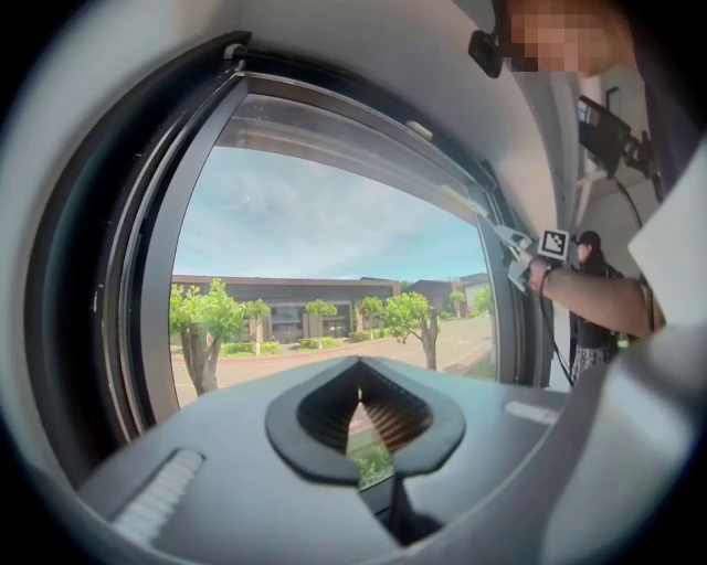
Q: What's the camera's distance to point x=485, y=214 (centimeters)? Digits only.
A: 48.6
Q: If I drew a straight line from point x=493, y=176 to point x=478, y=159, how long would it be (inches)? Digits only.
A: 4.0
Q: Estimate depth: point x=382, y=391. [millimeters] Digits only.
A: 82
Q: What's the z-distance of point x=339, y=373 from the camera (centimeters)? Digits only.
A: 8.6
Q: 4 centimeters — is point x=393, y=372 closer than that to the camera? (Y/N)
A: N
